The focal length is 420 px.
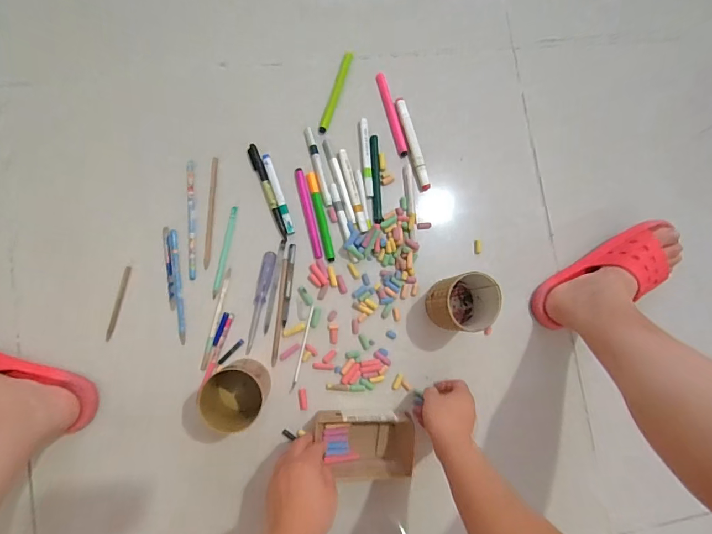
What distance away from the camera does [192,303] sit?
615 millimetres

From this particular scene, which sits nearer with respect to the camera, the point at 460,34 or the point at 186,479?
the point at 186,479

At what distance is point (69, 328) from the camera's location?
1.965ft

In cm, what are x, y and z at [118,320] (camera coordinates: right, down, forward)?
(-33.8, 7.6, 60.4)

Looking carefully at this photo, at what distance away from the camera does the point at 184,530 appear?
58.9cm

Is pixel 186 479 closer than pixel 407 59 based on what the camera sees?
Yes

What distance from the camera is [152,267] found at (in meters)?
0.612

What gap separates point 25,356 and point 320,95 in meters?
0.582

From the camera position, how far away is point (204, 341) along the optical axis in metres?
0.612

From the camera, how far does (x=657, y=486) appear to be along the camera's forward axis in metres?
0.605

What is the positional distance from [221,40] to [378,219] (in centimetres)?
37.4

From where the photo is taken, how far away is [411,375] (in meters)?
0.641

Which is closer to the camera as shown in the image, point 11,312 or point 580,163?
point 11,312

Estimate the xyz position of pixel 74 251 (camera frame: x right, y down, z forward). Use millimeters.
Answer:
(-407, -23, 614)

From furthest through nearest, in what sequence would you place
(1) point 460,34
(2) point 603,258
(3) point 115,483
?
(1) point 460,34
(2) point 603,258
(3) point 115,483

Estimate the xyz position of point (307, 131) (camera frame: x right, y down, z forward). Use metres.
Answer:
(-0.075, -0.210, 0.655)

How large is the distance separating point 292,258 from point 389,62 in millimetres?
374

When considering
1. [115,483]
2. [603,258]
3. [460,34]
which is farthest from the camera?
[460,34]

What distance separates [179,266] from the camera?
24.31 inches

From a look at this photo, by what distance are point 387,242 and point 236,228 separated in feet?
0.748

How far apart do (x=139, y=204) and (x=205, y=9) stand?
31.7cm

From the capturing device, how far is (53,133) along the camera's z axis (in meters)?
0.631

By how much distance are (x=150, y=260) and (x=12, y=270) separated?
0.629 feet
